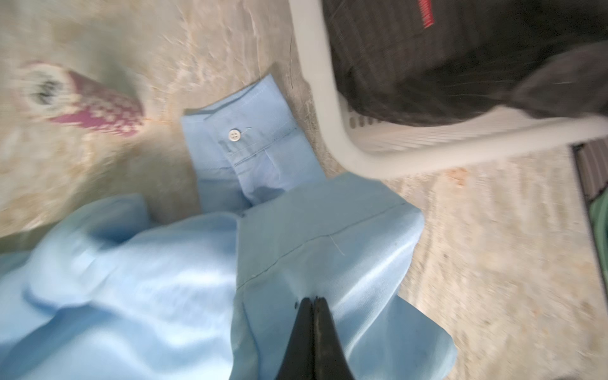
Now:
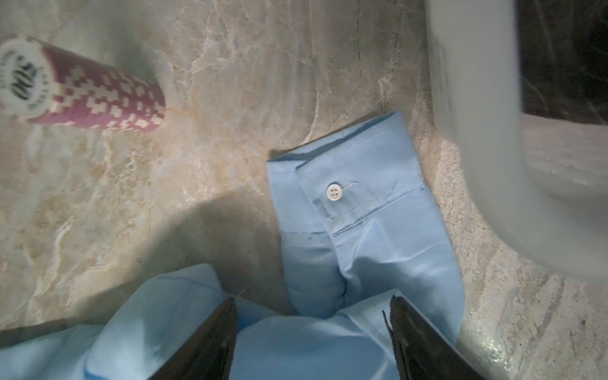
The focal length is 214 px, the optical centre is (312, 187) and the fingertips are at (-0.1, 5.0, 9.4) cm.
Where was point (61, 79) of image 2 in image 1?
[79, 92]
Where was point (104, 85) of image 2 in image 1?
[105, 97]
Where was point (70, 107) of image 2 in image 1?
[83, 111]
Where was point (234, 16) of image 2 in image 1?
[202, 55]
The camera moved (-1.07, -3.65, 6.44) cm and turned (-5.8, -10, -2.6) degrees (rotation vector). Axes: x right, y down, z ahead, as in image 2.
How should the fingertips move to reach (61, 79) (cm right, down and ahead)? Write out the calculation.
Same point in image 1: (79, 92)
Lens distortion: small
Corrected for the turn = (79, 92) rotated by (5.8, 10, 2.6) degrees = (144, 73)
Parallax in x = 144 - 61 = 83 px
Pixels from centre = 144 - 312 = -168 px
Depth = (focal length * move right - pixels from centre * move ahead) / parallax = (214 * (-1.07) - (-168) * 6.44) / 83 = (-228.98 - (-1081.92)) / 83 = 852.94 / 83 = 10.3 cm
Right of the camera ≈ -12.2 cm
Down from the camera ≈ -4.9 cm
Offset = (right, down, depth) - fingertips = (-12.2, -4.9, 10.3) - (-0.1, 5.0, 9.4) = (-12.1, -9.9, 0.9) cm
Would the fingertips close on that exact spot? no
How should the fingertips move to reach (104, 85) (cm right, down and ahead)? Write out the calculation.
Same point in image 1: (105, 97)
Lens distortion: small
Corrected for the turn = (105, 97) rotated by (5.8, 10, 2.6) degrees = (164, 77)
Parallax in x = 164 - 104 = 60 px
Pixels from centre = 164 - 312 = -148 px
Depth = (focal length * move right - pixels from centre * move ahead) / parallax = (214 * (-1.07) - (-148) * 6.44) / 60 = (-228.98 - (-953.12)) / 60 = 724.14 / 60 = 12.1 cm
Right of the camera ≈ -11.8 cm
Down from the camera ≈ -5.4 cm
Offset = (right, down, depth) - fingertips = (-11.8, -5.4, 12.1) - (-0.1, 5.0, 9.4) = (-11.7, -10.4, 2.7) cm
Would the fingertips close on that exact spot? no
